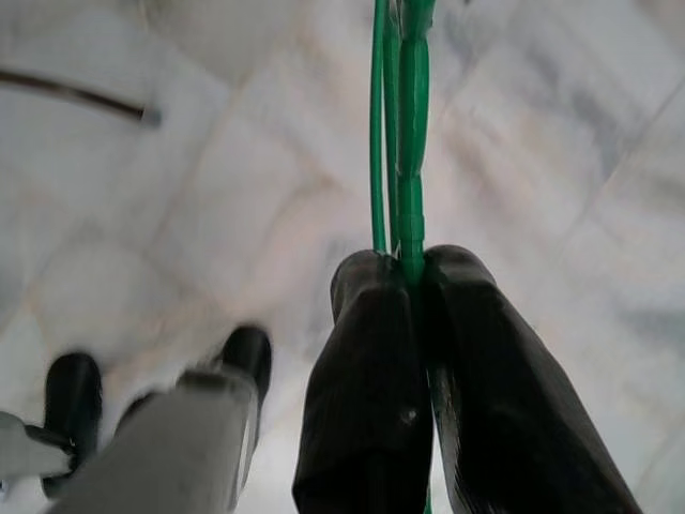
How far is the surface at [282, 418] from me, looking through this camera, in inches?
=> 26.1
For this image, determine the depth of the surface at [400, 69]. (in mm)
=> 75
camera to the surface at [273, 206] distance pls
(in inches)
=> 26.2
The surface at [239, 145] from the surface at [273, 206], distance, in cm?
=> 10.7
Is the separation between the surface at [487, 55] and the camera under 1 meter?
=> Yes.
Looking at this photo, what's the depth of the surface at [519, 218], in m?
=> 0.697
